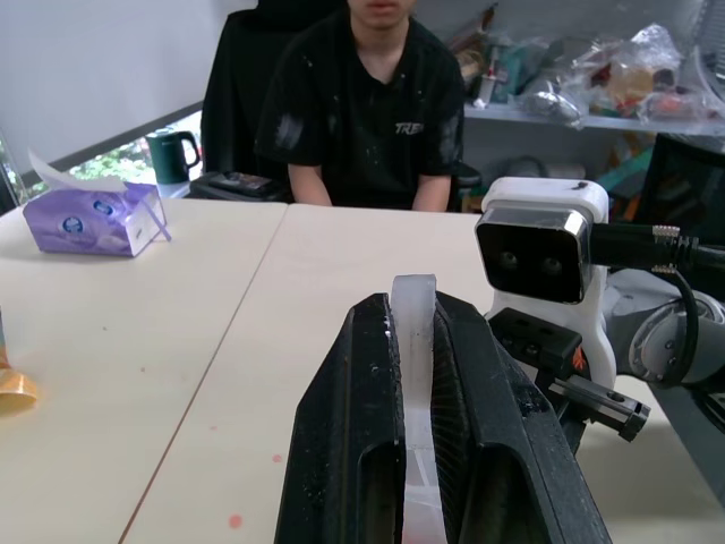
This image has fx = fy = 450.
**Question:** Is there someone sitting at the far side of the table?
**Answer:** Yes, there is.

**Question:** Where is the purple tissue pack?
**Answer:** The purple tissue pack is on the table, at the left near its far edge.

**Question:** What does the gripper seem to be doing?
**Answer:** It seems to be holding a whitish strip between its jaws above a table.

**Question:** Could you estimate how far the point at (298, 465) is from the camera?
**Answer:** 60 millimeters

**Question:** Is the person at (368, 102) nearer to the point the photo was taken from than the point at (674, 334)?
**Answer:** No

